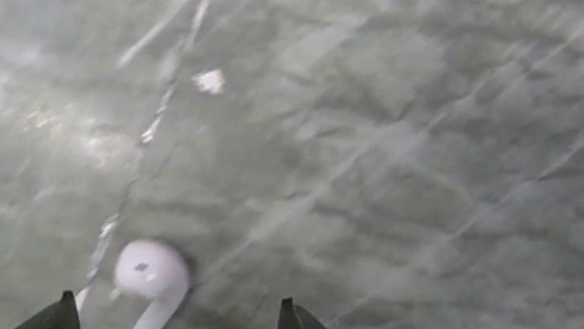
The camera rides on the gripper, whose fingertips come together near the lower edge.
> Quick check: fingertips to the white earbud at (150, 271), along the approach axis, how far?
0.7 inches
